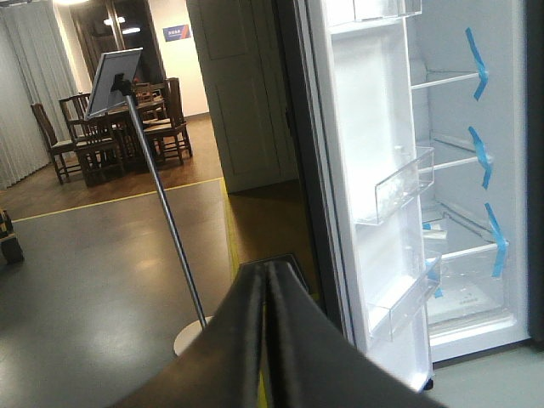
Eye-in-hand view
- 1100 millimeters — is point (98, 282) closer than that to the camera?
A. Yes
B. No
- B.
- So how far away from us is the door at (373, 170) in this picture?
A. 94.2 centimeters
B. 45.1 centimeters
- A.
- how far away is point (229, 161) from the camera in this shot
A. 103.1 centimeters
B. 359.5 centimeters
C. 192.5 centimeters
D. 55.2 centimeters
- B.
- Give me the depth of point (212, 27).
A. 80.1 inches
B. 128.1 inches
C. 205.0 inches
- B.
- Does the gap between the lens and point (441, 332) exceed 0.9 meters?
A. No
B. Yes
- B.
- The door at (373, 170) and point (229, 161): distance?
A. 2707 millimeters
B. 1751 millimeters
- A.
